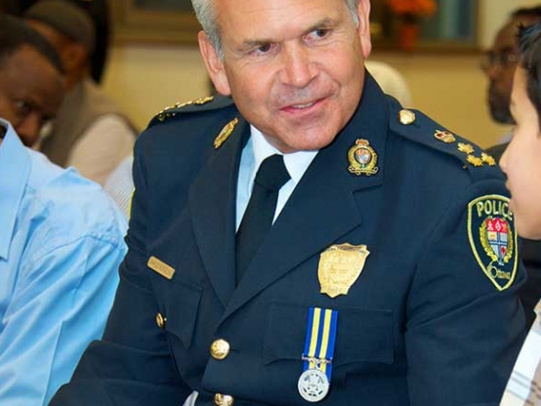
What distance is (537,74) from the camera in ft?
4.29

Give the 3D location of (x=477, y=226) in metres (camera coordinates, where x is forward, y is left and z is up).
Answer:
(1.54, -0.29, -0.03)

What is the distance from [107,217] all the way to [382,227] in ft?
2.03

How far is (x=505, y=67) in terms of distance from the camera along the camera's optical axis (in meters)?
3.76

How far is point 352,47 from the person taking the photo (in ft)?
5.40

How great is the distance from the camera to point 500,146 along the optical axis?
2.42m

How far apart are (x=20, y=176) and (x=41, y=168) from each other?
0.06 meters

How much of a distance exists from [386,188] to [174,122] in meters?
0.45

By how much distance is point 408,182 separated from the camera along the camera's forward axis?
63.5 inches

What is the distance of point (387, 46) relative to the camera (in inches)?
267

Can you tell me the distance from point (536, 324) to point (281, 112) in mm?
493

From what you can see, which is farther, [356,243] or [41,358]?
[41,358]

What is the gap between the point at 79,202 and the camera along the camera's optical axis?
6.64 feet

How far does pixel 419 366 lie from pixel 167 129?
637 millimetres

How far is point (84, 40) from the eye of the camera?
4004 mm

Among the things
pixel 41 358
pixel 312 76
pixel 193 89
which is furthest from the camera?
pixel 193 89

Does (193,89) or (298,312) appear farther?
(193,89)

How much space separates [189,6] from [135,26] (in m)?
0.33

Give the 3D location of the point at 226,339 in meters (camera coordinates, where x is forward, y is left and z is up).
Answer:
(1.63, 0.06, -0.20)

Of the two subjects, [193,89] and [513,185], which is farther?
[193,89]

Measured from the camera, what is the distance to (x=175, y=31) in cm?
608

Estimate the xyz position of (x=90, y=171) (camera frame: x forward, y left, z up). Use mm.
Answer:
(3439, 552, 98)

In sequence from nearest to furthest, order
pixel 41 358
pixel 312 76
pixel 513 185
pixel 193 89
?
pixel 513 185 < pixel 312 76 < pixel 41 358 < pixel 193 89
